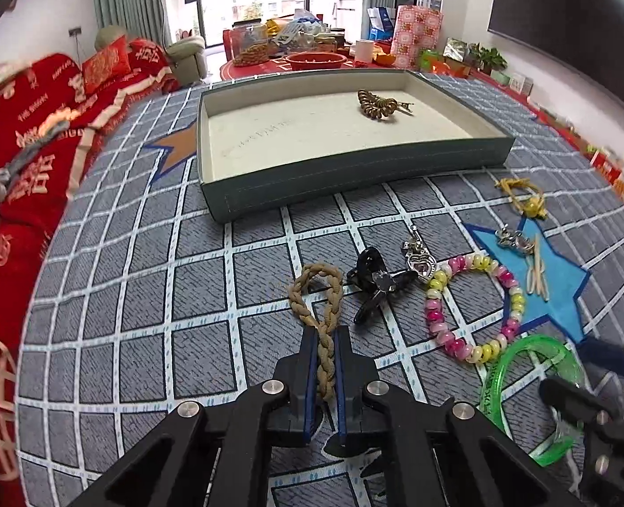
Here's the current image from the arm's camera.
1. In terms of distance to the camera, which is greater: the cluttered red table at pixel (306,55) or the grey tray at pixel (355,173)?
cluttered red table
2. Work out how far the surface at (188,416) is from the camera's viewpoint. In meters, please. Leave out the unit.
0.061
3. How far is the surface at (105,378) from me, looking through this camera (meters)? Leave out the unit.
0.112
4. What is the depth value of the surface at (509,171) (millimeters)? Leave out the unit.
223
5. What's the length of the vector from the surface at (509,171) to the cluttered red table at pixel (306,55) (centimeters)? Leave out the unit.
78.8
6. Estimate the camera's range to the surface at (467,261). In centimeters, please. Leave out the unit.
14.8
